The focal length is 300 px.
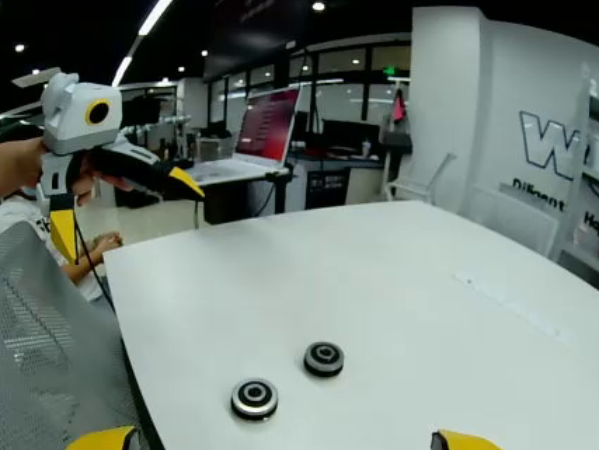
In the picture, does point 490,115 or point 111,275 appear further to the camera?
point 490,115

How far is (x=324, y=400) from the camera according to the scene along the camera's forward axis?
0.808ft

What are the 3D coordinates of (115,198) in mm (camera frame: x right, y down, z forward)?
(-2361, -459, 3348)

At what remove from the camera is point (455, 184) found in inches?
86.43

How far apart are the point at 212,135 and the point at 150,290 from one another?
4645 mm

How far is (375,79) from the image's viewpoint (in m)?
3.359

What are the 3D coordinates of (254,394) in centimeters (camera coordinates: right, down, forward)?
(-3.9, 14.9, 22.9)

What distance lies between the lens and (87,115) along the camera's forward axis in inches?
8.16

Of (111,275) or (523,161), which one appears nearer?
(111,275)

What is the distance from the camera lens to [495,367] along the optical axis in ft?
0.977

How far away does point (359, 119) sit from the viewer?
11.905 ft

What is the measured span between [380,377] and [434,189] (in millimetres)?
2243

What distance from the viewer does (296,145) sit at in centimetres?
274.8

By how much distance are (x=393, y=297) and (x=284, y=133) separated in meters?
0.513

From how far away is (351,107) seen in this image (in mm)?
3695

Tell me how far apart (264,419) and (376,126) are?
3.134m

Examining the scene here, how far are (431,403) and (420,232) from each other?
1.989 feet

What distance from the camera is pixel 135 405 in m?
0.230

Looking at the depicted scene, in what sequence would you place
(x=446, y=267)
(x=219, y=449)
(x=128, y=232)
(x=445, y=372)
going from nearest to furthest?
(x=219, y=449) → (x=445, y=372) → (x=446, y=267) → (x=128, y=232)

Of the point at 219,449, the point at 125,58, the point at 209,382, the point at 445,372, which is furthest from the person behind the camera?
the point at 125,58

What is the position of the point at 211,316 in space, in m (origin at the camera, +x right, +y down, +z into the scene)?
(-0.114, 0.115, 0.355)

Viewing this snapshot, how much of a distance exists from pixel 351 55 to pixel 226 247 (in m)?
3.852

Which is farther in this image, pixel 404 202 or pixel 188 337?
pixel 404 202
